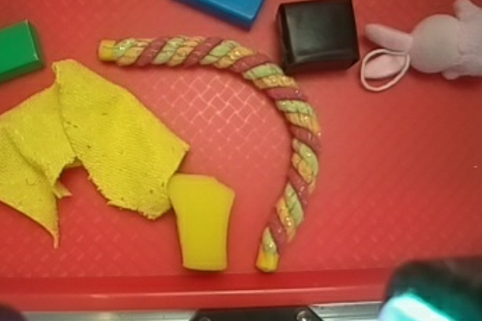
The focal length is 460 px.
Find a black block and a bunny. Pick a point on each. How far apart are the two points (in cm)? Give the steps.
Black block: pixel (318, 32), depth ≈ 28.6 cm
Bunny: pixel (459, 43), depth ≈ 28.1 cm
Gap in the image plane ≈ 8.8 cm
Depth gap = 28.6 - 28.1 = 0.5 cm
Straight-line distance = √(gap in the image plane² + depth gap²) = √(8.8² + 0.5²) = 8.8 cm
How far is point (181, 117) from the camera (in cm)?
29.9
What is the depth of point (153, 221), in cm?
29.3
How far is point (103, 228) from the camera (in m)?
0.293
